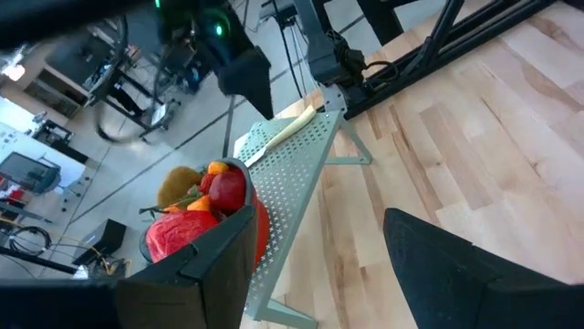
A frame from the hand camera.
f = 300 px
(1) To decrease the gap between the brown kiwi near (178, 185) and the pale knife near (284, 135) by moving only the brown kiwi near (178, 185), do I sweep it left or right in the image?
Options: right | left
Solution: right
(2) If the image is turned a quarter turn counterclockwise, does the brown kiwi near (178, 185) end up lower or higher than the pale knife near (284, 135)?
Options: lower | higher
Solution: lower
